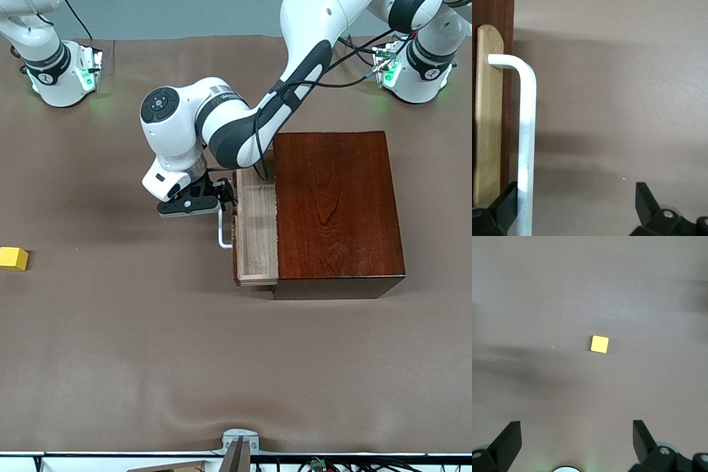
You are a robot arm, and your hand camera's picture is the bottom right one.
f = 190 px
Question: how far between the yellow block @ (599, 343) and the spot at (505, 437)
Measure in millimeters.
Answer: 494 millimeters

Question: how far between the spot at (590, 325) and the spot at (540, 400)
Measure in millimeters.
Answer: 320 millimeters

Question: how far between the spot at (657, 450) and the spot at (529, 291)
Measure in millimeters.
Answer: 629 millimeters

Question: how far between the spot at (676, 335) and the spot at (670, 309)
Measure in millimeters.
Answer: 90 millimeters

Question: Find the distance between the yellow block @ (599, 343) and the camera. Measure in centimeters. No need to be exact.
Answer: 60 centimeters

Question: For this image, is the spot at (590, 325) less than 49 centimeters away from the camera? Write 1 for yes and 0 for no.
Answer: 0

